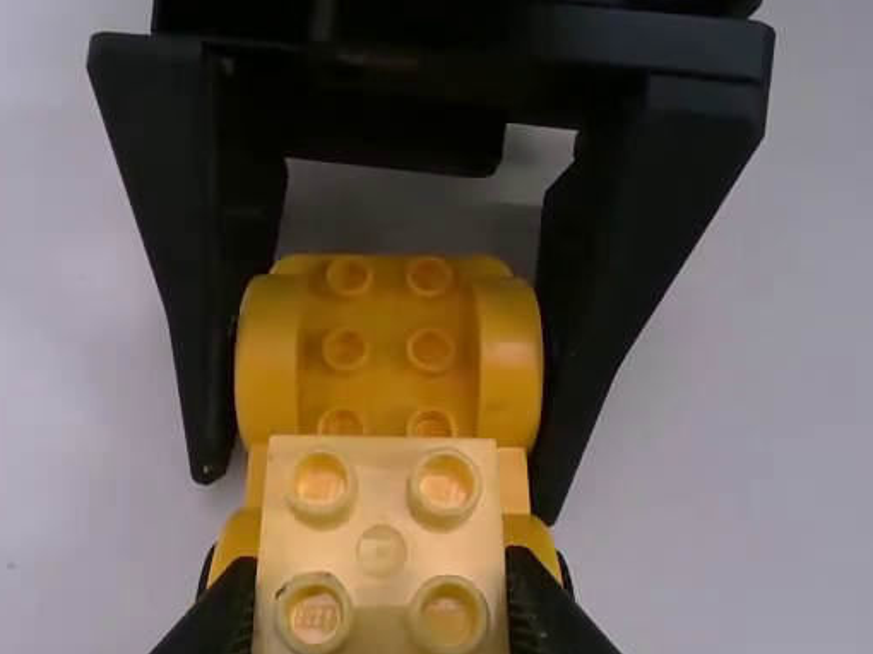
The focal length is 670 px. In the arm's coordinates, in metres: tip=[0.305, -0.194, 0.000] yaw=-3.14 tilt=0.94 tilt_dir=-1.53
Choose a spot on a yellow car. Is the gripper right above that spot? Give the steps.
Yellow car: pixel (387, 344)
Going straight down, the gripper lands at: (380, 591)
Gap right in the image ≈ 0.001 m
Gap up in the image ≈ 0.047 m
Image right, in the arm's axes = (cos(yaw), sin(yaw)) = (cos(-3.14), sin(-3.14)) = (-1.000, -0.002)
Image up, in the arm's axes = (-sin(yaw), cos(yaw)) = (0.002, -1.000)
Move = gap right · image right + gap up · image up = 0.001 · (-1.000, -0.002) + 0.047 · (0.002, -1.000) = (-0.001, -0.047) m
Goal = tip + move = (0.305, -0.194) + (-0.001, -0.047) = (0.304, -0.241) m
Length of the move = √((-0.001)² + (-0.047)²) = 0.047 m
Lined up (within 0.02 m)? 0.047 ≥ 0.02, so no
